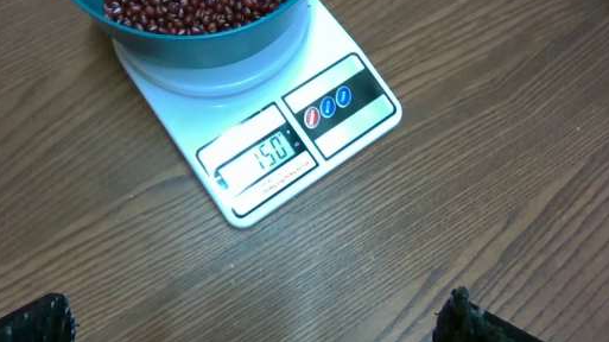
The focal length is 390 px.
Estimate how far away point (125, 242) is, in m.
0.268
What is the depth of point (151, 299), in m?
0.259
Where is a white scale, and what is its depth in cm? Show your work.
Position in the image: (272, 115)
Edges: (174, 140), (341, 26)
Apparent span = √((341 − 174)² + (140 − 26)²) = 202 px
Real span ≈ 15.0 cm
Depth = focal length × real span ÷ apparent span = 390 × 15.0 ÷ 202 = 29.0 cm
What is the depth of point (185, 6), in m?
0.247
